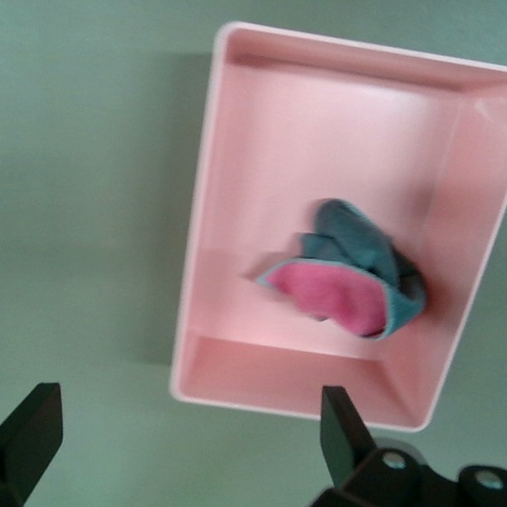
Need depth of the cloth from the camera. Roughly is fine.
0.41 m

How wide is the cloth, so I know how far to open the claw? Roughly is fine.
0.13 m

